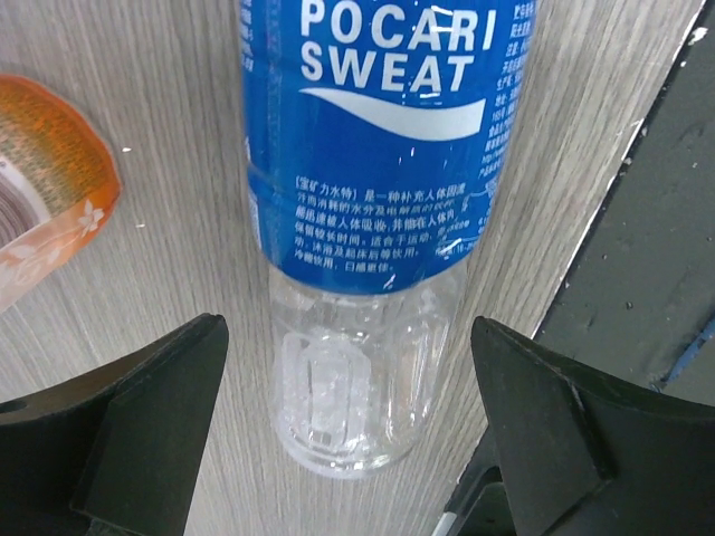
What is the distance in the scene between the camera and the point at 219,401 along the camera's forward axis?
0.261 metres

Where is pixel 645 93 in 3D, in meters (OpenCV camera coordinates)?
(0.083, -0.051, 0.126)

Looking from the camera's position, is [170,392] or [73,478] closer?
[73,478]

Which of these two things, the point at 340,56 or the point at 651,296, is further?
the point at 651,296

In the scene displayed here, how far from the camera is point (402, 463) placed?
27.3 centimetres

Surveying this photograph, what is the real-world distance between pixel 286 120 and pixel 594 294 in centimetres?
14.3

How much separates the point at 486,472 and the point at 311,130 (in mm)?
246

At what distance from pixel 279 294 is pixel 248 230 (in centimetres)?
6.6

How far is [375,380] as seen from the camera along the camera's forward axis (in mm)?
135

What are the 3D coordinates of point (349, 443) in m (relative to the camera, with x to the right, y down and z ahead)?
(-0.003, 0.059, 0.148)

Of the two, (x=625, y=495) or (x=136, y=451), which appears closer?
(x=625, y=495)

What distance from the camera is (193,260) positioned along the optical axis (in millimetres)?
194

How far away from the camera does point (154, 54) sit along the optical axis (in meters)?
0.140

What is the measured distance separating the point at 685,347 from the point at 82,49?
252mm

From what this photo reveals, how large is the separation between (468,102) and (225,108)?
0.317 ft

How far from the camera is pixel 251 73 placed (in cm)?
8.7

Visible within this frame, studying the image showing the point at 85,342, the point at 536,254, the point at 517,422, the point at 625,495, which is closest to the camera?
the point at 625,495

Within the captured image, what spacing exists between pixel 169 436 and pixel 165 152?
105mm

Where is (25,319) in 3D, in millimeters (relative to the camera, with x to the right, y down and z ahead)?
(-184, 27, 240)

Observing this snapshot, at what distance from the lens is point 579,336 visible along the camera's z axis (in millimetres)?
186

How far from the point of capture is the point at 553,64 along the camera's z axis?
0.125 m

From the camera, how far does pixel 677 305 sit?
0.552 feet

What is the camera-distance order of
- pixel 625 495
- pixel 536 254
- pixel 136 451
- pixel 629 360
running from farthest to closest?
pixel 629 360 → pixel 536 254 → pixel 136 451 → pixel 625 495
